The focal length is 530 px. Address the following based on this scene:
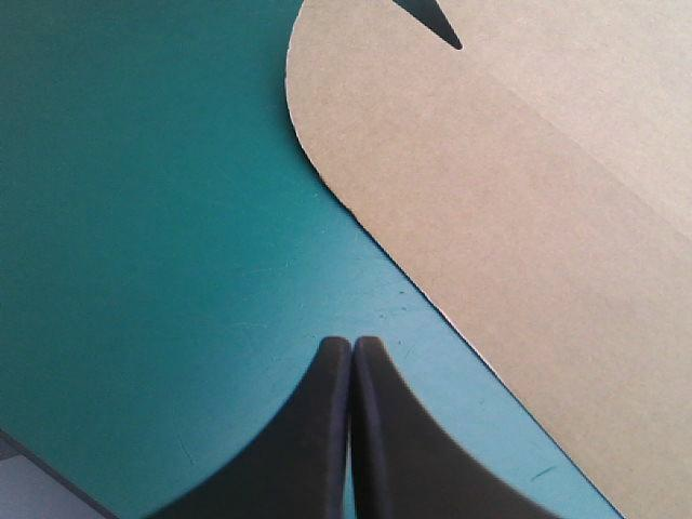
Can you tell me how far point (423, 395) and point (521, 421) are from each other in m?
0.043

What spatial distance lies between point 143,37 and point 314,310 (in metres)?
0.207

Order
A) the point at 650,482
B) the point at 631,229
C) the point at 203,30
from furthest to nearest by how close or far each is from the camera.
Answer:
the point at 203,30, the point at 631,229, the point at 650,482

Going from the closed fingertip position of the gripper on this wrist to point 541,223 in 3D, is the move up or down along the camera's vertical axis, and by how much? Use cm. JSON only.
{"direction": "up", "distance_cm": 3.8}

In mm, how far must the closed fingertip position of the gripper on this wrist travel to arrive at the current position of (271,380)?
128

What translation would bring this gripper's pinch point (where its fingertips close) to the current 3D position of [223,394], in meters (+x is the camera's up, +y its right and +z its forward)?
(-0.039, -0.055, 0.115)

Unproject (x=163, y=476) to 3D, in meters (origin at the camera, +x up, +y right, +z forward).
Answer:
(-0.100, -0.075, 0.223)

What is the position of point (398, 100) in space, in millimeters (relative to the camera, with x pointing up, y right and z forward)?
(76, 30, 301)

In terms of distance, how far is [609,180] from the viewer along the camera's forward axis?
0.287 metres

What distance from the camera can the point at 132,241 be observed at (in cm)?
27.0

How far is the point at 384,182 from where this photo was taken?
0.286 metres

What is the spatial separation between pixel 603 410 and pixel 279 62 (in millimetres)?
252

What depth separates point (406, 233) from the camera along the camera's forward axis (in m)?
0.273

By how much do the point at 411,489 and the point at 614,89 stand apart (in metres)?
0.313

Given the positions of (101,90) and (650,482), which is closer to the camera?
(650,482)

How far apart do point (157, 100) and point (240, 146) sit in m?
0.060

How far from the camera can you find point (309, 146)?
0.967 feet

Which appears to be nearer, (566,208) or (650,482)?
(650,482)

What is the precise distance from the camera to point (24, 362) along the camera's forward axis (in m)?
0.243

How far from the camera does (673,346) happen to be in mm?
247

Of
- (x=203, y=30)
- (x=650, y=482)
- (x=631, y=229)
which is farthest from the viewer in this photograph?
(x=203, y=30)

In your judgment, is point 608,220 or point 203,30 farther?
point 203,30

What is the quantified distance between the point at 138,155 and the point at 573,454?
0.846 feet

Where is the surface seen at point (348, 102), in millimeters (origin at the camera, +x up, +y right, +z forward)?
(74, 2, 301)

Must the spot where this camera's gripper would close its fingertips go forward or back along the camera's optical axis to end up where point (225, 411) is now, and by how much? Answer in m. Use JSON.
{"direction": "forward", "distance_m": 0.112}

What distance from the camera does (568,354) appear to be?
245 mm

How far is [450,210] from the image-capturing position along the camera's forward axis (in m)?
0.279
